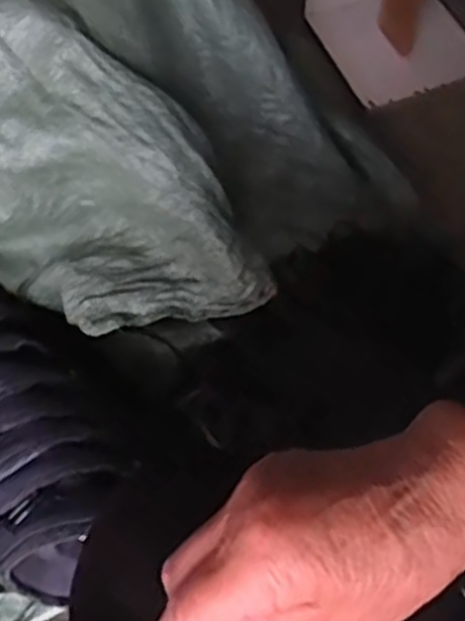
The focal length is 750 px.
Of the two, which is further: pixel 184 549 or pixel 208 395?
pixel 208 395

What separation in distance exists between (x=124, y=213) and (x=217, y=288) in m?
0.114

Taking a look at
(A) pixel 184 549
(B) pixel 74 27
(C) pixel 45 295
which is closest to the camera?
(A) pixel 184 549

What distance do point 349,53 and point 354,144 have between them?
0.945 ft

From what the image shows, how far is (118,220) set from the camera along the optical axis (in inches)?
29.88

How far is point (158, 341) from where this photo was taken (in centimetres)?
80.8

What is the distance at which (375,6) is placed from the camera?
1.055 metres

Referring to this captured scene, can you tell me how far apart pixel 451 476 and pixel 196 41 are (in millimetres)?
643

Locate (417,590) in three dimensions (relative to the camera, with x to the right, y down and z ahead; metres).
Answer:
(0.065, 0.096, 0.265)

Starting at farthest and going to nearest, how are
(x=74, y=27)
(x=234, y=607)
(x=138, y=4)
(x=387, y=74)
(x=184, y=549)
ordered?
(x=387, y=74) > (x=138, y=4) > (x=74, y=27) > (x=184, y=549) > (x=234, y=607)

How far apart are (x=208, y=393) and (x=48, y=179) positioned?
0.800 feet

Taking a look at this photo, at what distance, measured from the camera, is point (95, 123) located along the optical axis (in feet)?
2.095

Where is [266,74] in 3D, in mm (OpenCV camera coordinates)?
(38, -264, 815)

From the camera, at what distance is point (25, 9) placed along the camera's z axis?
2.049 feet

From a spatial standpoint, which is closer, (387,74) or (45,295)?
(45,295)

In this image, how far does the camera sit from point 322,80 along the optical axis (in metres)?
1.046

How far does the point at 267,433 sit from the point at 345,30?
68.8 cm

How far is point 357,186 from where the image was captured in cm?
91.3

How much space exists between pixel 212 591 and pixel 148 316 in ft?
1.555

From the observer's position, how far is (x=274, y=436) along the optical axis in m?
0.703

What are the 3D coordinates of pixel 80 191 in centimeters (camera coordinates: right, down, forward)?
(-14.1, -11.2, 70.2)

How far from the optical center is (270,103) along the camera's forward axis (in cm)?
84.4

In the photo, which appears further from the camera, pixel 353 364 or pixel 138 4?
pixel 353 364
